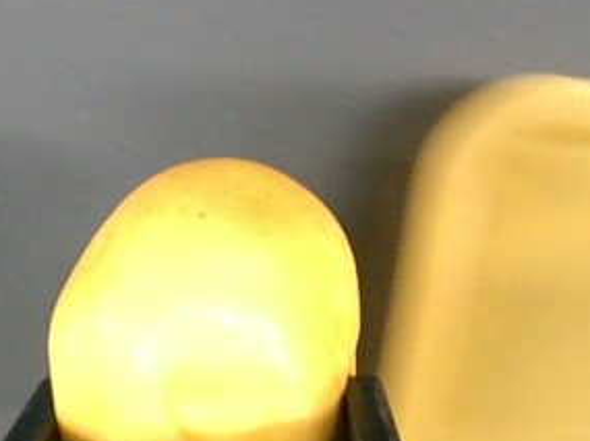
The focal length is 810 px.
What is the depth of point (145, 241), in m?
0.140
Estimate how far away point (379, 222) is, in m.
0.269
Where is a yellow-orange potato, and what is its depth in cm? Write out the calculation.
Position in the image: (205, 330)
Edge pixels: (52, 397), (342, 397)
Apparent size = 342 − 52 = 290 px
Real size ≈ 5.1 cm
Depth = focal length × real size / apparent size = 810 × 5.1 / 290 = 14.2 cm
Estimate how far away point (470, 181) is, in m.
0.258
